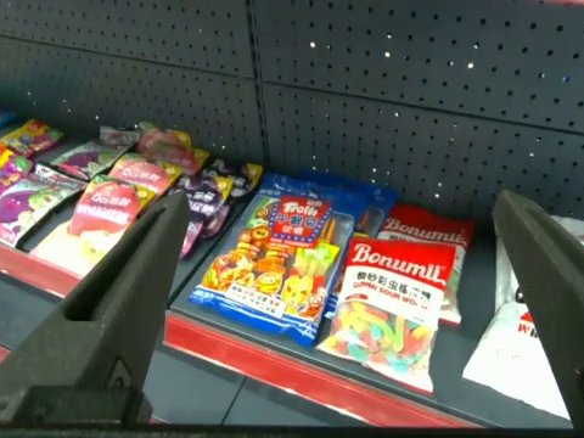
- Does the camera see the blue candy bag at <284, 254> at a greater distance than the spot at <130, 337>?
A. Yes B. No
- A.
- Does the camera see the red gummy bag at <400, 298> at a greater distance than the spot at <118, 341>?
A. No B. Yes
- B.
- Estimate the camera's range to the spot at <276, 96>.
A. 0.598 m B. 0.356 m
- A.
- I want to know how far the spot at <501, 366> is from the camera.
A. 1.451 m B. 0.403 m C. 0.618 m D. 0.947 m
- B.
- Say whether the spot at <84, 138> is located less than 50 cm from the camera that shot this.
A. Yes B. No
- B.
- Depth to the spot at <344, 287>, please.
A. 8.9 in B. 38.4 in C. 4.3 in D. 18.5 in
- D.
